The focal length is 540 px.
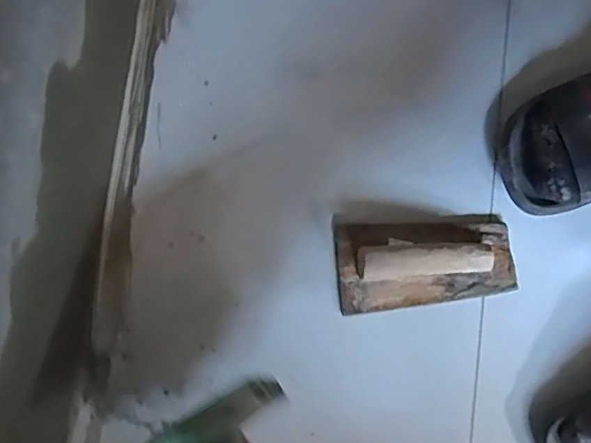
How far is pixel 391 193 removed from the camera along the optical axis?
0.499 metres

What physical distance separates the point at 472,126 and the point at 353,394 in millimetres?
268

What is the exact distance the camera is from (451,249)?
449mm

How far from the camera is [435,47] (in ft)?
1.699

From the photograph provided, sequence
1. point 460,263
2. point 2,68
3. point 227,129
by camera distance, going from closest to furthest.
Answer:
point 2,68 → point 460,263 → point 227,129

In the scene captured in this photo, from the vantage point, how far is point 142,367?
45.9 centimetres

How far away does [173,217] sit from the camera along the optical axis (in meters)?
0.481

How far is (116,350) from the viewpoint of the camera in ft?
1.513

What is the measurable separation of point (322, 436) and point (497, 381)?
15.8cm

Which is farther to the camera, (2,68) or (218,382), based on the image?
(218,382)

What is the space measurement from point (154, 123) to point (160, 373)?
22.2 centimetres

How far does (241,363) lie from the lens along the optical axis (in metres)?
0.463

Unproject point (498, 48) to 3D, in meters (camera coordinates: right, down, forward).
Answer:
(0.192, -0.164, 0.512)

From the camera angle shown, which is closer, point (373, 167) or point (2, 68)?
point (2, 68)

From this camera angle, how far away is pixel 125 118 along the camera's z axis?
49.3cm

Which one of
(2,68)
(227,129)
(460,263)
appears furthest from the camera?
(227,129)

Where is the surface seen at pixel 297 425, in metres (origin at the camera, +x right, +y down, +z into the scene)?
(0.001, 0.174, 0.460)

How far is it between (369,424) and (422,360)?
0.072 m

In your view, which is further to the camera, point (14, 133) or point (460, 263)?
point (460, 263)

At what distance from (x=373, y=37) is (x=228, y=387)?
34.8cm

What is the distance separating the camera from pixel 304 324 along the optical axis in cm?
47.5

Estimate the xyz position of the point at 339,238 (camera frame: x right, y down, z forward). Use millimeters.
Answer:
(38, 15, 478)

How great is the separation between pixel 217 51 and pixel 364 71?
139 mm
